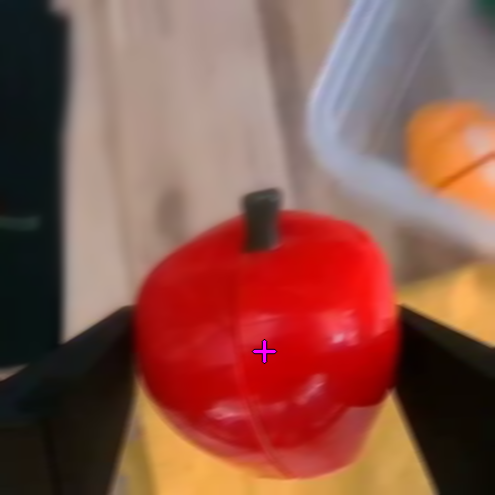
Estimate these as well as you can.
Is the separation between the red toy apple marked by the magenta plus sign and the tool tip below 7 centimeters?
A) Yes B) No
A

